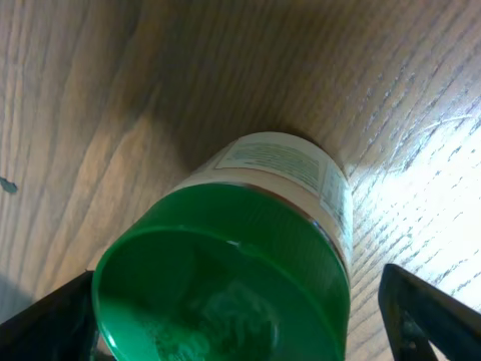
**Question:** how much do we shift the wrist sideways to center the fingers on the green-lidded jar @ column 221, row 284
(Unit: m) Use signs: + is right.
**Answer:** -0.003

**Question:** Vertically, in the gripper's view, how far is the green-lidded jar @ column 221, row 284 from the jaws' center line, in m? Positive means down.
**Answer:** -0.020

